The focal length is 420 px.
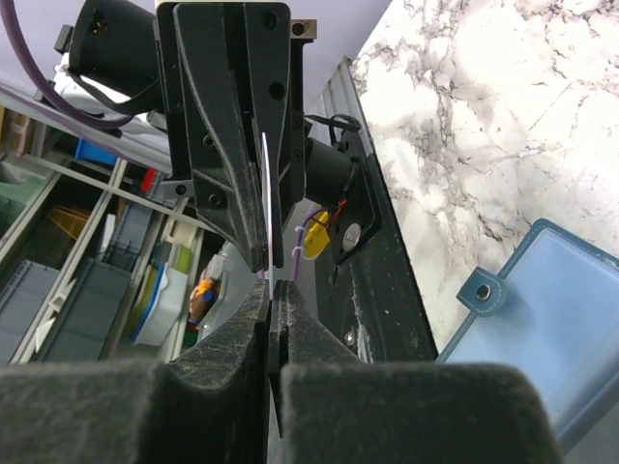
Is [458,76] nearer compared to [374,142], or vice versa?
[458,76]

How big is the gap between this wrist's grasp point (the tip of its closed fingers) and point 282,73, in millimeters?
100

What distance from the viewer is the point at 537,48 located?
0.288 meters

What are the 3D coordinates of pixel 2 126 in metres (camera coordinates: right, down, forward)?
(-1.555, -0.537, 2.055)

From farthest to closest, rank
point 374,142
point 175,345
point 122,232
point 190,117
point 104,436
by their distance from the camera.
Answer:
point 122,232
point 175,345
point 374,142
point 190,117
point 104,436

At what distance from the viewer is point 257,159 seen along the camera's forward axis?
0.175 metres

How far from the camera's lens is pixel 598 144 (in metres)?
0.222

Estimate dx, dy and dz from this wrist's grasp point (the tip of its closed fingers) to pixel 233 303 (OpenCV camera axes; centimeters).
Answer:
(-12.3, 10.6, 58.8)

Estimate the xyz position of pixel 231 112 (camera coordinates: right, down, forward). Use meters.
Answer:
(-0.034, -0.052, 0.180)

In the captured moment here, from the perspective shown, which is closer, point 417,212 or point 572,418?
point 572,418

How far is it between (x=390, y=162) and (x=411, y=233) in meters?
0.103

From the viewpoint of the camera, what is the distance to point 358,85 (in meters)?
0.572

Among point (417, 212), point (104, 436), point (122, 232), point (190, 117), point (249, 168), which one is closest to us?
point (104, 436)

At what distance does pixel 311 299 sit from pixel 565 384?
0.290 m

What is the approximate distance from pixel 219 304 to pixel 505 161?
63.3cm

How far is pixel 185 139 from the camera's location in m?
0.223

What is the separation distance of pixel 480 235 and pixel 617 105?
99mm

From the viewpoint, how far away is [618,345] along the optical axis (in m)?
0.169

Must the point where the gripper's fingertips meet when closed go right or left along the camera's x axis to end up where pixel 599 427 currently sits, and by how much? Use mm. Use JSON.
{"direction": "right", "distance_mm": 124}

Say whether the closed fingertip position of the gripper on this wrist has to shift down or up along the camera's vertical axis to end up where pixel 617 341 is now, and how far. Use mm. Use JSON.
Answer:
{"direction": "down", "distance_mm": 25}

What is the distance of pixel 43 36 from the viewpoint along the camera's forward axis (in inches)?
23.46

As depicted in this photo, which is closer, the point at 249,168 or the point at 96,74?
the point at 249,168

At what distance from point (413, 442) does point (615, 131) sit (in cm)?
24.6

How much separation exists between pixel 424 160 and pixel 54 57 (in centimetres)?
58.1

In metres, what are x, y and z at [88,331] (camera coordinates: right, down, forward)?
(-0.981, 0.440, 1.817)

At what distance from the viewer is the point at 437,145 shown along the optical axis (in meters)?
0.353

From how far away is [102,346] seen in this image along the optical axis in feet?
5.924
